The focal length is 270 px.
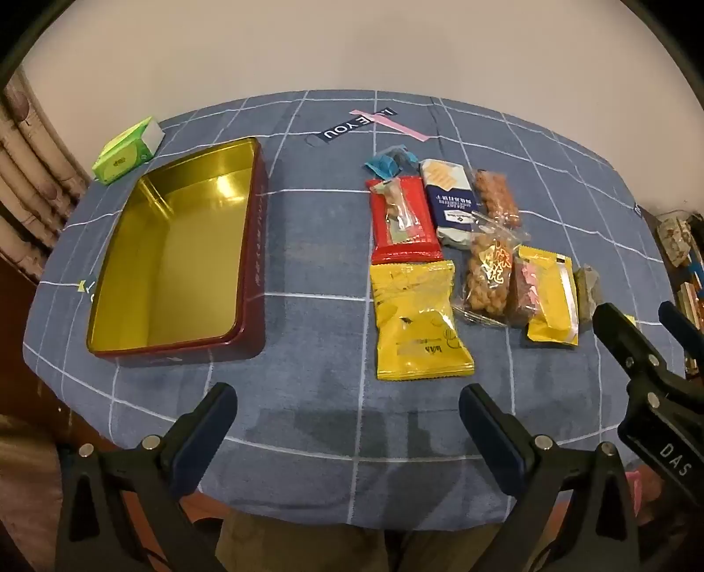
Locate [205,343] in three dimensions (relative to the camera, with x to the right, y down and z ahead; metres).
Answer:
(-0.094, 0.026, 0.161)

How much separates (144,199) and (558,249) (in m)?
0.520

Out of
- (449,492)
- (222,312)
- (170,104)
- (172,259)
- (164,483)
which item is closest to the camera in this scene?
(164,483)

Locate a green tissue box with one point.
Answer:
(127,151)

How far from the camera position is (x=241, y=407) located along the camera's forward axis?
0.188m

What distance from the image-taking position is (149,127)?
1.046 feet

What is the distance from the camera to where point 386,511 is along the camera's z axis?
15.3cm

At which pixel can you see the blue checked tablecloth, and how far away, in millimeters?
[317, 273], 233 millimeters

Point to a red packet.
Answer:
(402,220)

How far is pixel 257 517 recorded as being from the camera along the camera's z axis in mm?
151

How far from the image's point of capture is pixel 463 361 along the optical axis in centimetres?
18.2

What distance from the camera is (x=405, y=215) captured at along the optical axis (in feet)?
0.736

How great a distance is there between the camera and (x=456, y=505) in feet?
0.490

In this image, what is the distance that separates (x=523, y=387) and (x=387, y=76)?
51.3 cm

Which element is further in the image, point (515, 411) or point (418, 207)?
point (418, 207)

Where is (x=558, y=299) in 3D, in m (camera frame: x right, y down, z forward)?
(0.196, -0.004, 0.194)

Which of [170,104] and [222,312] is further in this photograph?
[170,104]

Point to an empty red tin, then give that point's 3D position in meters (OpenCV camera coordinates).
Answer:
(252,246), at (-0.075, -0.046, 0.204)

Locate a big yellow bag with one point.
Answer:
(418, 321)

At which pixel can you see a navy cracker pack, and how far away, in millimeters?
(451, 197), 244 millimeters

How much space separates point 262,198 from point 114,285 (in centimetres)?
19.9

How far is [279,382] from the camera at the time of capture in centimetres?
19.7

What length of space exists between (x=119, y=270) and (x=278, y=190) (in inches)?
8.40
